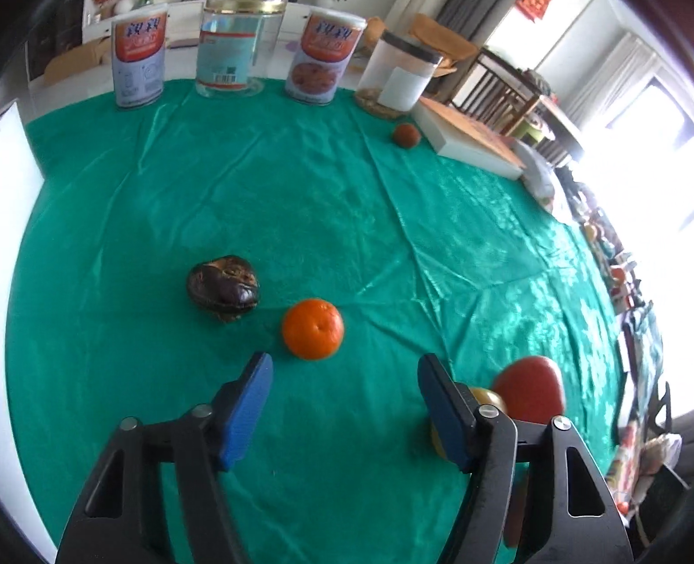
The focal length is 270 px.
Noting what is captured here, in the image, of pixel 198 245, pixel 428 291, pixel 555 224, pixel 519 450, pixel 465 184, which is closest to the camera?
pixel 519 450

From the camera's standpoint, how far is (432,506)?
0.421 feet

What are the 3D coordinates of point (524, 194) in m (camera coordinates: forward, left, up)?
(0.388, -0.314, 0.156)

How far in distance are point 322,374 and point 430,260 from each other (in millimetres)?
130

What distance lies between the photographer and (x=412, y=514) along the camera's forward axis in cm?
12.2

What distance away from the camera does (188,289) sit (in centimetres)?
11.7

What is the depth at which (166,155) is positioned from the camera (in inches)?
6.71

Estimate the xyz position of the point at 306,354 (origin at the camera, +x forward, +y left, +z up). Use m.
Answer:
(0.134, 0.021, -0.037)

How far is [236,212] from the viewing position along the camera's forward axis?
173 millimetres

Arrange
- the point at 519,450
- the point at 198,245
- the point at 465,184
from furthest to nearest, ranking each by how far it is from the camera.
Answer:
the point at 465,184 > the point at 198,245 > the point at 519,450

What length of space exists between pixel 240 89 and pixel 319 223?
0.207 metres

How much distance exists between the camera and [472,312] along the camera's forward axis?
0.695 ft

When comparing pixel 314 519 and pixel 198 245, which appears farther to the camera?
pixel 198 245

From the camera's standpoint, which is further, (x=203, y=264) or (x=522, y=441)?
(x=203, y=264)

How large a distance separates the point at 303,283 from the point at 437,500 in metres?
0.174

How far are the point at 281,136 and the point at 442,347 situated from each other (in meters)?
0.230

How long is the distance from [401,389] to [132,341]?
0.540ft

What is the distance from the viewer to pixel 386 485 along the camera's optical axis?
0.128 m

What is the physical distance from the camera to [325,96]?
267mm

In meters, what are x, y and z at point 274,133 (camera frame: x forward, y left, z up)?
(0.223, 0.068, 0.140)

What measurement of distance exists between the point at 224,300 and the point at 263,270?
0.043 metres

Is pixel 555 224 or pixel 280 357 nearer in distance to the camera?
pixel 280 357

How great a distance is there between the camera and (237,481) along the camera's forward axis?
0.341 ft
